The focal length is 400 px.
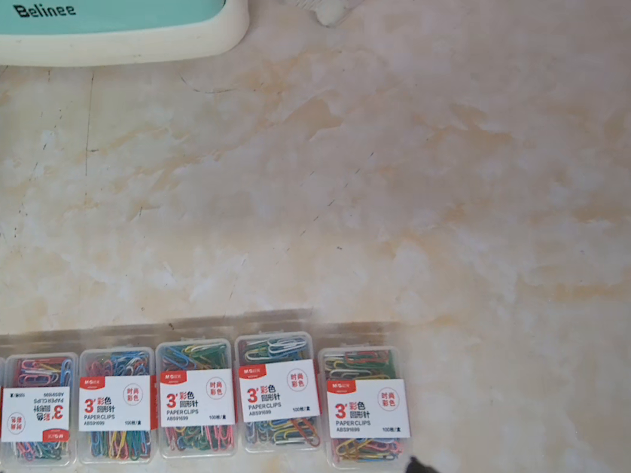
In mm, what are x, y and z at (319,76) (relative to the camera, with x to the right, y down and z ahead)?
(-2, -119, 344)

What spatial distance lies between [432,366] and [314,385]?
0.292ft

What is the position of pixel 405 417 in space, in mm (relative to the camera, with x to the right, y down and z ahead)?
(52, 105, 267)

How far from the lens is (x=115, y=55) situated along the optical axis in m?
0.29

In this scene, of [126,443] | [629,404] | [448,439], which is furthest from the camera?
[629,404]

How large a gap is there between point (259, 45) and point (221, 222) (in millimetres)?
144

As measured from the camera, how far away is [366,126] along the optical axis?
0.34m

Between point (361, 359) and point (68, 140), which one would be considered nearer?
point (361, 359)

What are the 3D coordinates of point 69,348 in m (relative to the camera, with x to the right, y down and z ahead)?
(-0.182, 0.077, 0.260)

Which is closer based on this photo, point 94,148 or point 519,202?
point 94,148

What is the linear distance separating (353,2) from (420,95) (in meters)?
0.08

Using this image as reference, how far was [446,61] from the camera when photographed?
36.1cm

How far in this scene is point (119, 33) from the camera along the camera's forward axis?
0.28m

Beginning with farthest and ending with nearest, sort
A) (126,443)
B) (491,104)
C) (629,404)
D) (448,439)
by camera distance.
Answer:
(491,104)
(629,404)
(448,439)
(126,443)

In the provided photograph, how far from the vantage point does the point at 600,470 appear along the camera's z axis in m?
0.30

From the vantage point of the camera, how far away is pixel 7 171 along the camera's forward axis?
28.2 centimetres

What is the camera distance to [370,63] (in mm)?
352

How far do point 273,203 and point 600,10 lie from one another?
0.940ft

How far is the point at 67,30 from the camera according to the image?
0.27m

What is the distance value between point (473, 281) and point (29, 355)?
1.045 feet

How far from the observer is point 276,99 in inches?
13.13

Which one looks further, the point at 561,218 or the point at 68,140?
the point at 561,218

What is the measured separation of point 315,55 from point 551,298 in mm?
239
